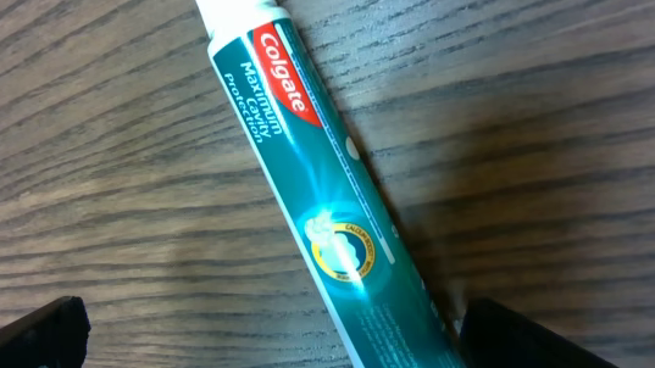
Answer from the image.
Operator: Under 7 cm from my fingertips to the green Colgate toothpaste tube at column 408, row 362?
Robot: yes
